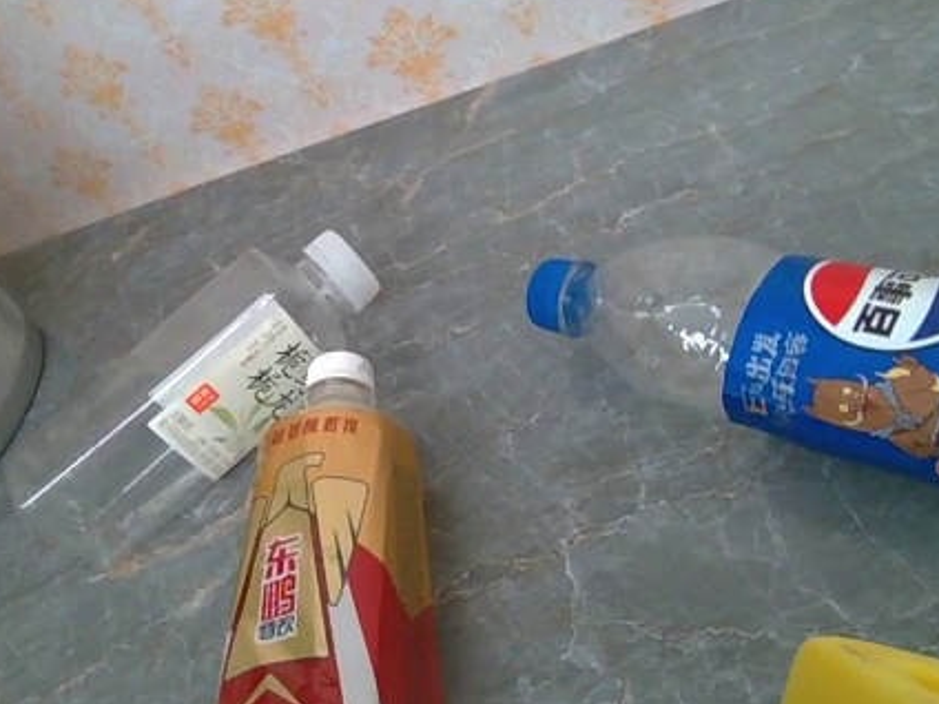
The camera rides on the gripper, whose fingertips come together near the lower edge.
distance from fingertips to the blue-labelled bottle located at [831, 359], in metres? 0.219 metres.
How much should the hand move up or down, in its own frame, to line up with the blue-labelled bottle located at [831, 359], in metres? Down: 0.042 metres.
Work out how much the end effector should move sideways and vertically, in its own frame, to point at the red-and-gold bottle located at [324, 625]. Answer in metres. Left: 0.009 metres; down: 0.123 metres.
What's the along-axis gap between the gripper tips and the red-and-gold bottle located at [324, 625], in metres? 0.137 metres.
